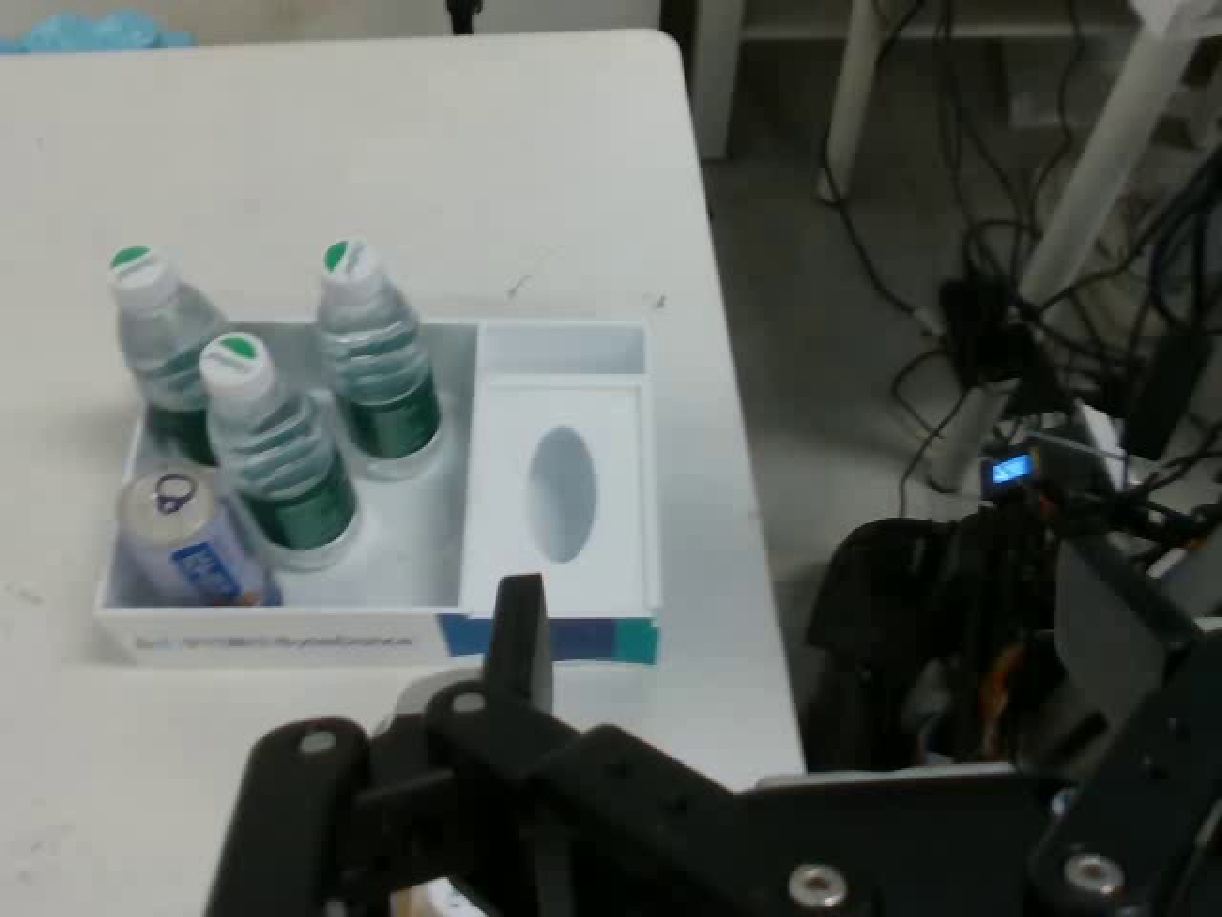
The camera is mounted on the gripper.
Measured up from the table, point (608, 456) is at 7.5 cm.
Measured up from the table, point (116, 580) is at 6.6 cm.
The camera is 65.1 cm above the table.
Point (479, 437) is 7.9 cm above the table.
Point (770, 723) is 0.0 cm above the table.
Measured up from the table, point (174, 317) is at 16.7 cm.
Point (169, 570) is 10.9 cm above the table.
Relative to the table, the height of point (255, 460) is 13.7 cm.
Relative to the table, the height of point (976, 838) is 54.2 cm.
